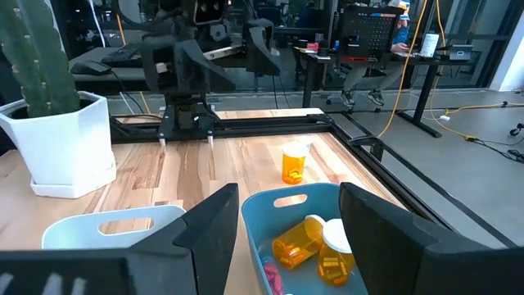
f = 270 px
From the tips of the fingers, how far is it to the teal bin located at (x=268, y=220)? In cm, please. 24.9 cm
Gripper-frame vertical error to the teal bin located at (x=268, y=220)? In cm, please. down 15.3 cm
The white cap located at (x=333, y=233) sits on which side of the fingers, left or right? right
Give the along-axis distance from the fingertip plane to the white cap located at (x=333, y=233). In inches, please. 5.8 in
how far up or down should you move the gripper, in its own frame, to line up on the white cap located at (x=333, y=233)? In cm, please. down 13.6 cm
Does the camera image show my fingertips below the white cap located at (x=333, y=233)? no
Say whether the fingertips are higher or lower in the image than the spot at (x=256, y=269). higher
